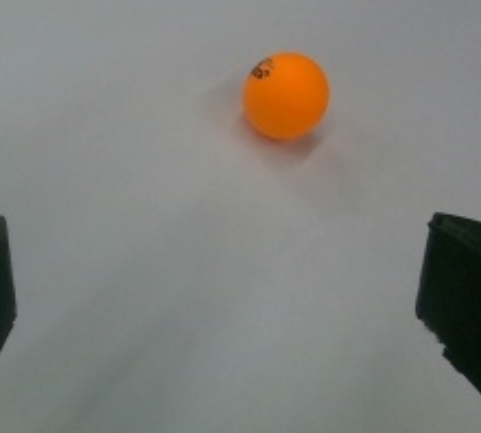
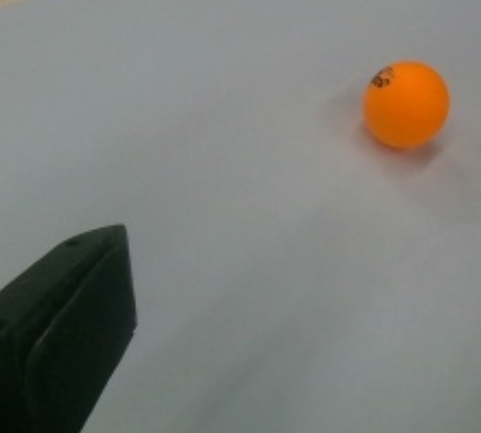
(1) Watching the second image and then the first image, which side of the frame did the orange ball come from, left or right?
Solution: Right
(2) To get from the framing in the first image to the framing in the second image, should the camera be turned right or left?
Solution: Left
